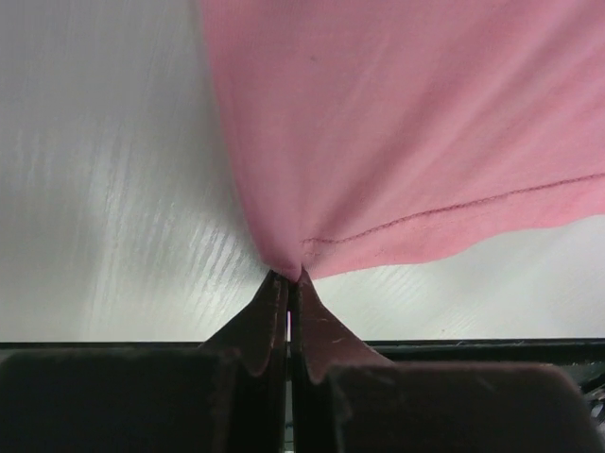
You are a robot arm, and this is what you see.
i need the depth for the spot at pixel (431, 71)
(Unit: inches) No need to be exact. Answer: 4 inches.
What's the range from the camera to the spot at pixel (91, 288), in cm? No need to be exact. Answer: 13 centimeters.
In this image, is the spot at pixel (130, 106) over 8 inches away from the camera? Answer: No.
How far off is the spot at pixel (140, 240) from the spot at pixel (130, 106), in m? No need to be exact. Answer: 0.04 meters.
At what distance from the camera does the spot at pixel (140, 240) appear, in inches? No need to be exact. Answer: 5 inches.
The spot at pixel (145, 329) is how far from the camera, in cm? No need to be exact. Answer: 16 centimeters.
